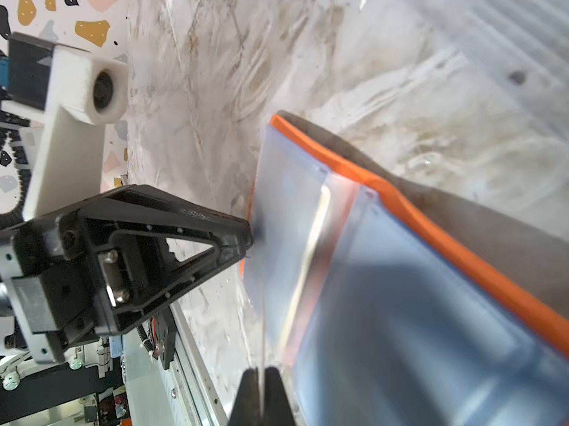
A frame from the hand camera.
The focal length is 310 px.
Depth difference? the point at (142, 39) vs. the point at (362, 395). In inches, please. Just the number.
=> 11.5
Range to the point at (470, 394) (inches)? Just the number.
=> 2.9
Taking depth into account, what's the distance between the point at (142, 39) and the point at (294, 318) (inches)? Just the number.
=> 16.2
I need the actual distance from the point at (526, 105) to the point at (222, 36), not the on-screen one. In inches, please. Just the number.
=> 7.3
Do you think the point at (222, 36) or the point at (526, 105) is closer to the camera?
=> point at (526, 105)
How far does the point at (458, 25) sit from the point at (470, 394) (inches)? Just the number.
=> 3.5
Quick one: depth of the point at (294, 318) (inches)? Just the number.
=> 5.6
